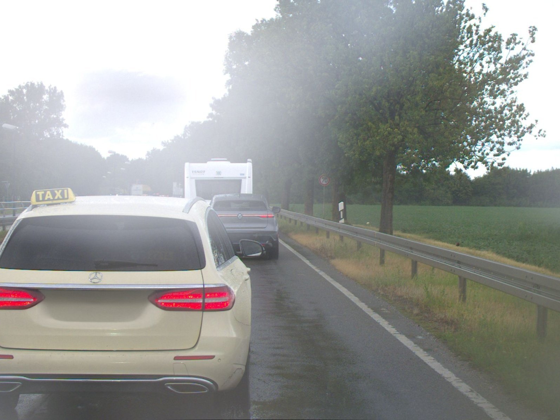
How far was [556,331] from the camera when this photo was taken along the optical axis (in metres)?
12.9

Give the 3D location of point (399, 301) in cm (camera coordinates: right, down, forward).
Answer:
(165, 126, 1665)

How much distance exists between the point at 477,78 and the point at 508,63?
155cm

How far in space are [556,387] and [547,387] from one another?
0.06 meters

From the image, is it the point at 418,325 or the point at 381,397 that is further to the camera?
the point at 418,325

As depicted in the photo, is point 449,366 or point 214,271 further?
point 449,366

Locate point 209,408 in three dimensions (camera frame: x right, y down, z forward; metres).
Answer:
(-0.40, 1.13, 6.85)

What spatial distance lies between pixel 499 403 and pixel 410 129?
3488cm

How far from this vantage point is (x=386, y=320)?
14.3 m

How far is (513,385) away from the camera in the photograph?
9222mm

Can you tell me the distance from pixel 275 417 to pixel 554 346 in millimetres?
4202

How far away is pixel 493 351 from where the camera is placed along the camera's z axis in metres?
11.1

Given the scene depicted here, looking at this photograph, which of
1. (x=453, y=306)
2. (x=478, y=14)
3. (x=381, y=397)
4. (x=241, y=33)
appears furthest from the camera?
(x=241, y=33)

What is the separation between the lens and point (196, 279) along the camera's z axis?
23.1 feet

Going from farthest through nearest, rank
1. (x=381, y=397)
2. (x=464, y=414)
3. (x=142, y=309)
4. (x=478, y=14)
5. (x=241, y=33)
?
(x=241, y=33)
(x=478, y=14)
(x=381, y=397)
(x=464, y=414)
(x=142, y=309)

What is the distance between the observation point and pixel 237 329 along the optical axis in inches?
281

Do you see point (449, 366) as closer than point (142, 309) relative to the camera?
No

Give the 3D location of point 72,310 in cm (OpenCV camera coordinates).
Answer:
(-122, 58, 702)

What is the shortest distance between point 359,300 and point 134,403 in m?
10.1

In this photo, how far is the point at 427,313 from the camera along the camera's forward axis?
1480 centimetres

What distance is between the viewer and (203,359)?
6978 mm

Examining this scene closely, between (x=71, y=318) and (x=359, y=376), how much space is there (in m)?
3.67

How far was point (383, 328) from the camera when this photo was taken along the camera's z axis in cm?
1337
